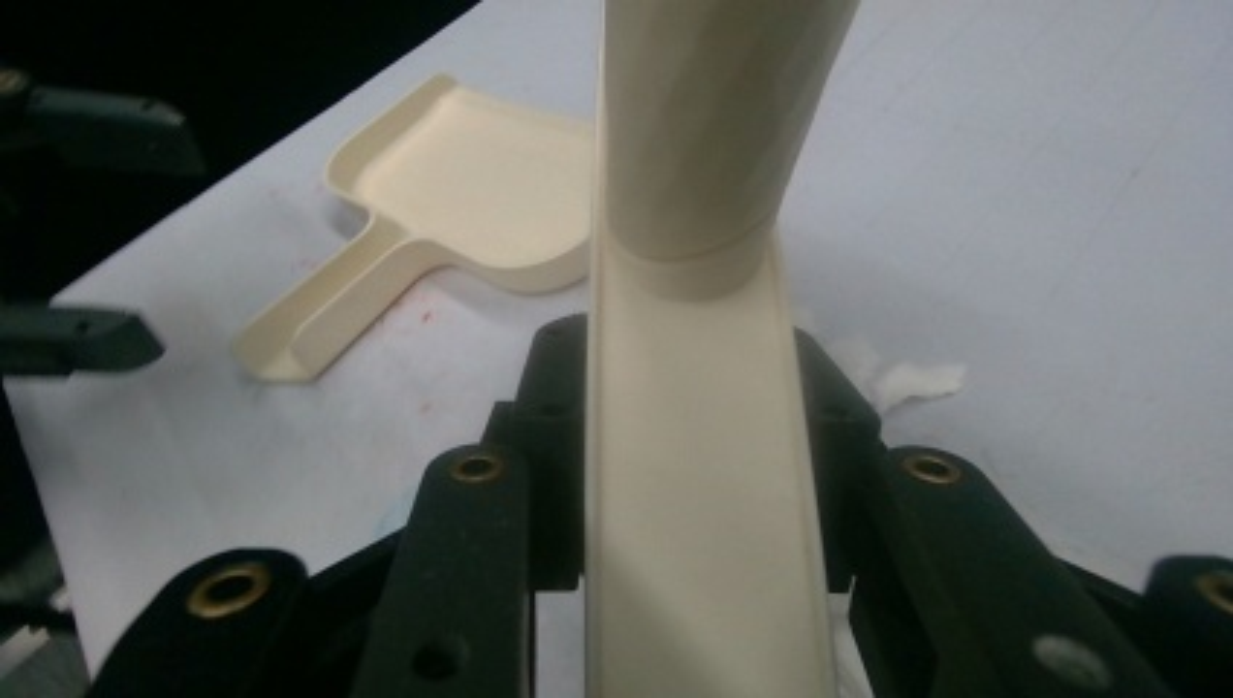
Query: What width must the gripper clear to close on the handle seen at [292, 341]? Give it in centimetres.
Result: 2.9 cm, roughly.
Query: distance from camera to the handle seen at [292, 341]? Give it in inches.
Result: The handle seen at [292, 341] sits about 9.4 in away.
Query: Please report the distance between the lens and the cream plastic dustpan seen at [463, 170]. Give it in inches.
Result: I'd say 12.4 in.
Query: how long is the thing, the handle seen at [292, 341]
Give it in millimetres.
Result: It's 84 mm long.
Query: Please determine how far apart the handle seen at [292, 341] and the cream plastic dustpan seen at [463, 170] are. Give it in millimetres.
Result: roughly 124 mm
